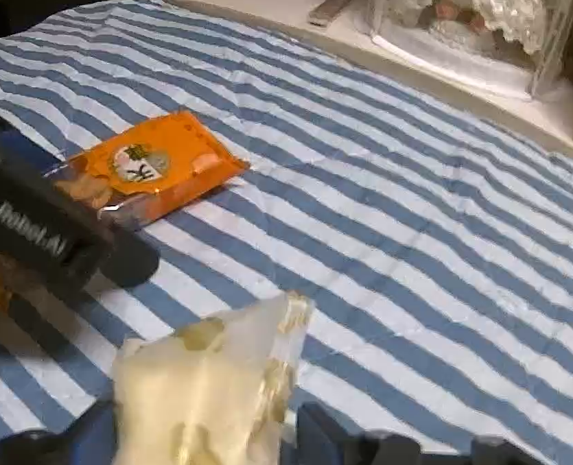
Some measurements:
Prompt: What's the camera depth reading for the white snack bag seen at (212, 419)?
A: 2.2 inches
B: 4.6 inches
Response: B: 4.6 inches

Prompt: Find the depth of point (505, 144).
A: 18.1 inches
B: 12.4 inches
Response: B: 12.4 inches

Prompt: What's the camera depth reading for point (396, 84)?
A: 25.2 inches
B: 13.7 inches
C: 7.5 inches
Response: B: 13.7 inches

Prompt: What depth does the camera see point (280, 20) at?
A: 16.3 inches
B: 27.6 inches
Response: A: 16.3 inches

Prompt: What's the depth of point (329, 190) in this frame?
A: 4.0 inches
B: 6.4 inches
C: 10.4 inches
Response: C: 10.4 inches

